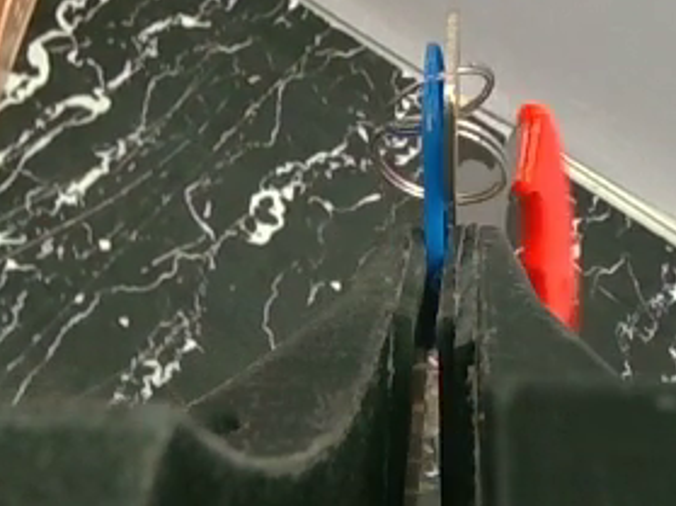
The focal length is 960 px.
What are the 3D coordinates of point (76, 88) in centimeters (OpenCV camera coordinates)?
(-16.1, -10.4, 61.5)

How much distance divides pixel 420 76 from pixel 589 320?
223mm

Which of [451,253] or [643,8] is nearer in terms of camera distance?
[451,253]

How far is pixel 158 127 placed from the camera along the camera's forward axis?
619mm

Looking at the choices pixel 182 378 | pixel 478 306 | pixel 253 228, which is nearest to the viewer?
pixel 478 306

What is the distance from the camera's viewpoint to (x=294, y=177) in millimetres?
632

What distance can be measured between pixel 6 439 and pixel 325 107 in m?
0.641

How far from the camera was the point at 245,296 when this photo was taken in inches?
22.76

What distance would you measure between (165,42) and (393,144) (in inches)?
6.62

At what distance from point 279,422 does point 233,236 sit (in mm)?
524

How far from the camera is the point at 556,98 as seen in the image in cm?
71.0

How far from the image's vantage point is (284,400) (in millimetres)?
83

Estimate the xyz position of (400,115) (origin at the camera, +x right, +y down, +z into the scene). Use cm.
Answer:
(4.6, -10.0, 69.0)

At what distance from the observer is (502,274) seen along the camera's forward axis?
0.388 feet

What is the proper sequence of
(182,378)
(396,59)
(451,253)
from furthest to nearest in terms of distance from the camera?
(396,59) → (182,378) → (451,253)

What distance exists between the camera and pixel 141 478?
37 mm

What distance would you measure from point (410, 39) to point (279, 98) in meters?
0.125

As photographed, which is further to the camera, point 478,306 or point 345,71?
point 345,71

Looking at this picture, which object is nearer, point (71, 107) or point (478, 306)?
point (478, 306)

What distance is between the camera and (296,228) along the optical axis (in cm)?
61.2

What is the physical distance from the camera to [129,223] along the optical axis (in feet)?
1.901

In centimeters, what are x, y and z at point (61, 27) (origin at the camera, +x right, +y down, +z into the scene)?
(-17.7, -14.7, 63.6)

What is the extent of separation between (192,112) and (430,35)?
202mm
